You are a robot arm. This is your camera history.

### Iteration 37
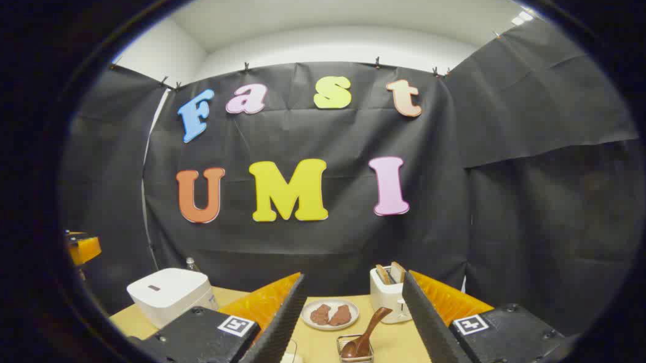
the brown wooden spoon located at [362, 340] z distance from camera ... 30.5 centimetres
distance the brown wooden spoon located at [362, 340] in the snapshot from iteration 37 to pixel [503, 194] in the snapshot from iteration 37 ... 86.7 centimetres

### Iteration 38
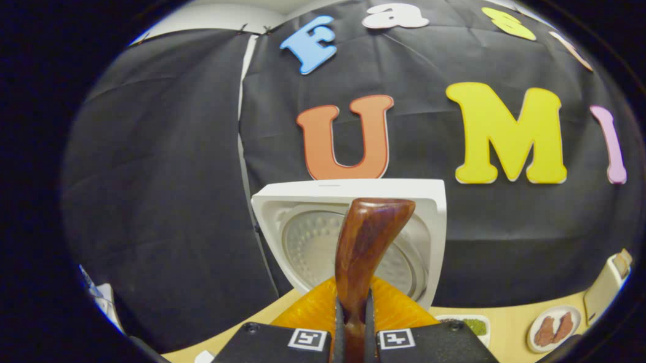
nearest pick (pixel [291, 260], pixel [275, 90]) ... Pixel [291, 260]

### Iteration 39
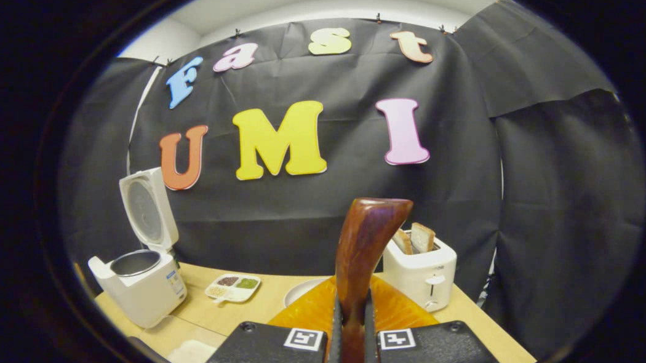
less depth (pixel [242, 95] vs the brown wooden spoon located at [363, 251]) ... The brown wooden spoon located at [363, 251]
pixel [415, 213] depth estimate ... 67.6 centimetres

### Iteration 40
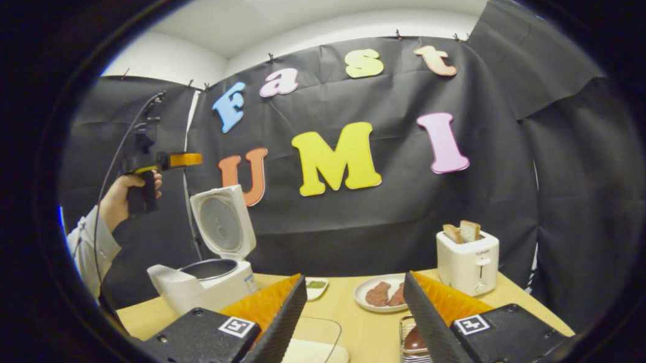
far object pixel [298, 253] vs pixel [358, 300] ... Pixel [298, 253]
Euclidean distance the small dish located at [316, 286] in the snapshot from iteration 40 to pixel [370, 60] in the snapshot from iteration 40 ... 118.3 centimetres
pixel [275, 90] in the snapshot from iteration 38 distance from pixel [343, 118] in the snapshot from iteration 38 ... 33.6 centimetres
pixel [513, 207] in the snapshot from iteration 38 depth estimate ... 31.7 centimetres
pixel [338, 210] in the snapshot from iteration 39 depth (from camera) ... 69.3 centimetres
